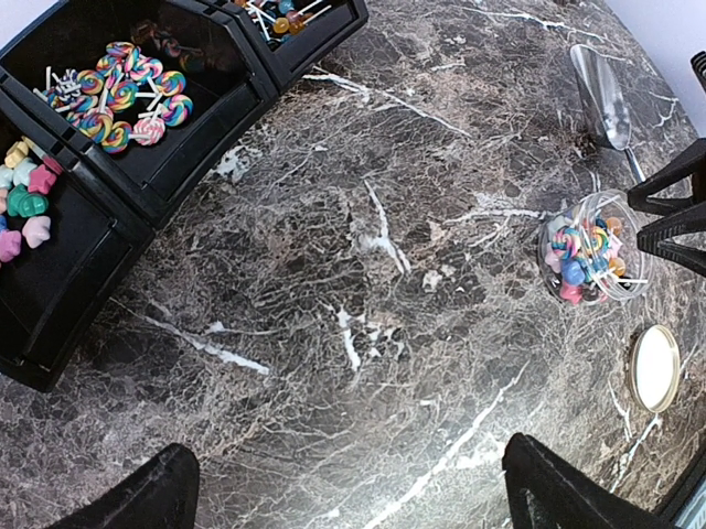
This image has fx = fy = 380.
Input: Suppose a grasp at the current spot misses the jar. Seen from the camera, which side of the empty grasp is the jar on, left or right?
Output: Right.
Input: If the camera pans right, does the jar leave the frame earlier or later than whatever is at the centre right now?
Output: Later.
